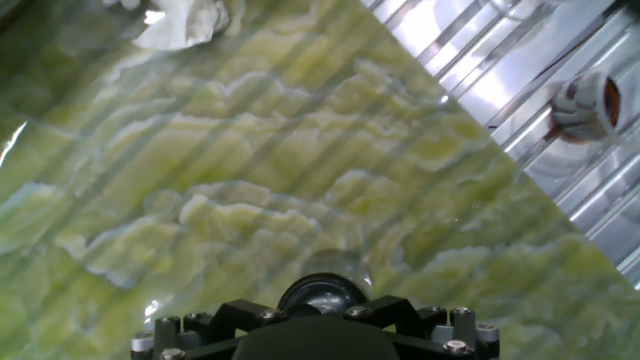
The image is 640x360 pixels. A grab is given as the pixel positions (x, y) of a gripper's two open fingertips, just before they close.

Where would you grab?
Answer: [[583, 157], [584, 51]]

